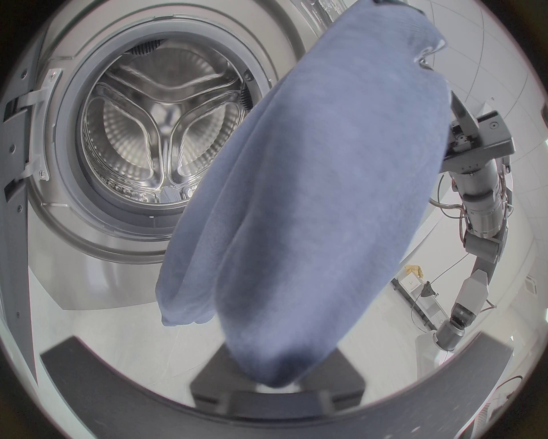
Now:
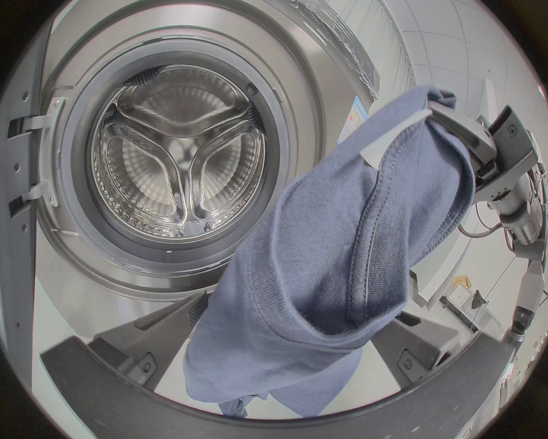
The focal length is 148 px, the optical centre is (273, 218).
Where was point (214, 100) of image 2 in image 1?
[203, 64]
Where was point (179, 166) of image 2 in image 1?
[160, 130]
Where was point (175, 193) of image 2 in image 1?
[153, 157]
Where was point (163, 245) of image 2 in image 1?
[146, 211]
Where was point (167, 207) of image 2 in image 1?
[144, 171]
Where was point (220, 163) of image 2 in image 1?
[200, 128]
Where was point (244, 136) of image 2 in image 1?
[229, 105]
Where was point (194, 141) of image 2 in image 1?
[178, 106]
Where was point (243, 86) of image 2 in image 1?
[240, 71]
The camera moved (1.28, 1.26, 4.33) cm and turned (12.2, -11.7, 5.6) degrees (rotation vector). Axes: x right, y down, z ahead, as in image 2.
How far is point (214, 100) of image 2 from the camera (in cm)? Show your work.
Same point in image 1: (203, 64)
Lens distortion: too large to triangulate
Depth by eye ≈ 35.3 cm
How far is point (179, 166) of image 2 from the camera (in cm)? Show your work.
Same point in image 1: (160, 130)
Lens distortion: too large to triangulate
Depth by eye ≈ 38.2 cm
